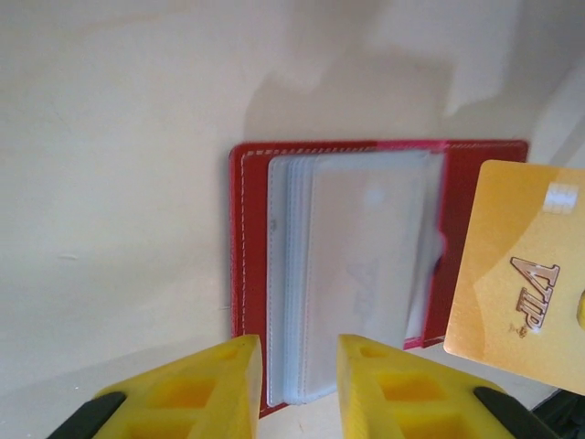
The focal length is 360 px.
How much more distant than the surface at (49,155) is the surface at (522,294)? ~2.1 inches
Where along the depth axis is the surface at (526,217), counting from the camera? ~5.2 inches
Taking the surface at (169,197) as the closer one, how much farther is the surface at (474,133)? ~2.6 inches
